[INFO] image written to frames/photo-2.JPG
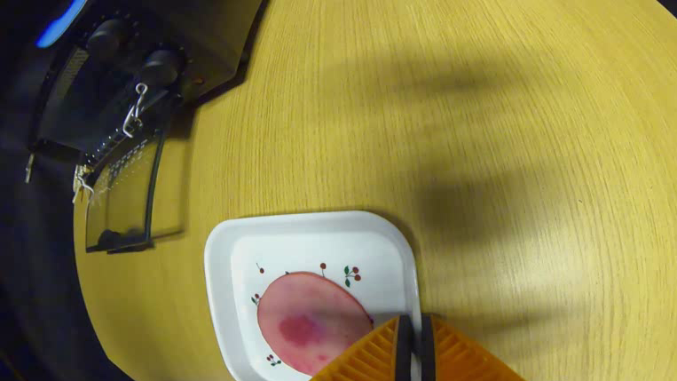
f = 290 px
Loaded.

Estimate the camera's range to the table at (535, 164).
5.1 inches.
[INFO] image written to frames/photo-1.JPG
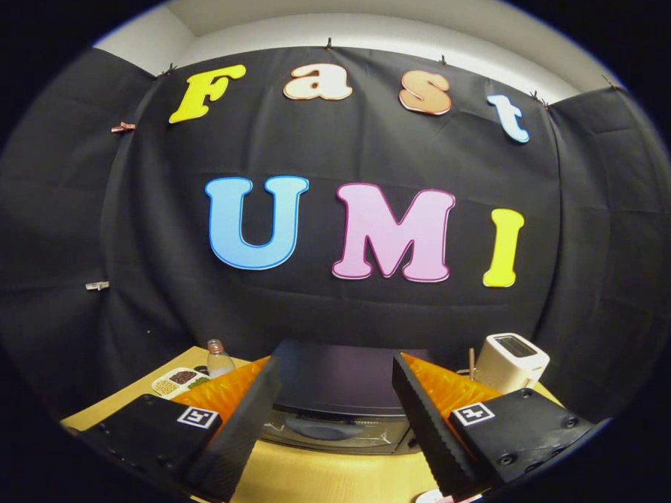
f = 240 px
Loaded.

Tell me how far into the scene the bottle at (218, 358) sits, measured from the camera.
16.3 inches.
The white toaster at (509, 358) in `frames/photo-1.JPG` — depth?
17.2 inches.
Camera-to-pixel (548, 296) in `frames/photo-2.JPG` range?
4.3 inches.
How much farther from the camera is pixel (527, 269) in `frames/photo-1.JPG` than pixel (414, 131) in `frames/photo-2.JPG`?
19.2 inches.
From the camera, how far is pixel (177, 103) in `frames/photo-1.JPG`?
23.0 inches.
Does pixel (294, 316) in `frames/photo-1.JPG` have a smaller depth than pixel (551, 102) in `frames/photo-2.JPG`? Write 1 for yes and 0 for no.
0
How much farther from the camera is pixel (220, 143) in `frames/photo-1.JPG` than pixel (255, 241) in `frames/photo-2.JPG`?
17.0 inches.
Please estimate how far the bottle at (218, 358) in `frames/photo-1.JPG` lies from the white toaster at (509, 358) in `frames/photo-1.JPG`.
27.6 inches.
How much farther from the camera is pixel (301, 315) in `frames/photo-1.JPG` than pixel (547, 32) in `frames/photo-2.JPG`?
22.3 inches.
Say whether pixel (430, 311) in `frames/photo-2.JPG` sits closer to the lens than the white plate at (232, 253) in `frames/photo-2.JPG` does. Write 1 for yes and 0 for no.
1
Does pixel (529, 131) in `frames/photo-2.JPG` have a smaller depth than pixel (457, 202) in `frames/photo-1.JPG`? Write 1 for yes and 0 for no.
1
